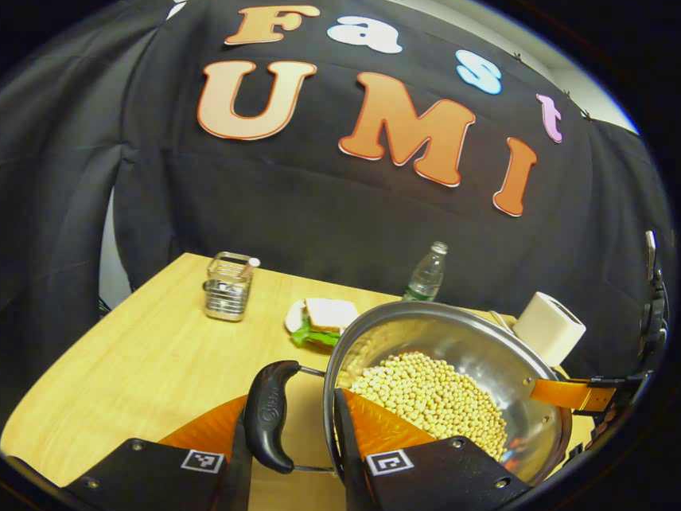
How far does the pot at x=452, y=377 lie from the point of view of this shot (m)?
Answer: Around 0.238 m
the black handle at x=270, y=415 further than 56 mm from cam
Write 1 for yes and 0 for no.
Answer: 1
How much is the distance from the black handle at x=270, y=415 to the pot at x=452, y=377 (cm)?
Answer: Around 22.8 cm
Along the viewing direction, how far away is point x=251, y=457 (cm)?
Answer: Around 6.7 cm
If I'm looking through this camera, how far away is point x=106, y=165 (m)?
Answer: Around 0.439 m
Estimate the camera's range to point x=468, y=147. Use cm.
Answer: Around 63.7 cm
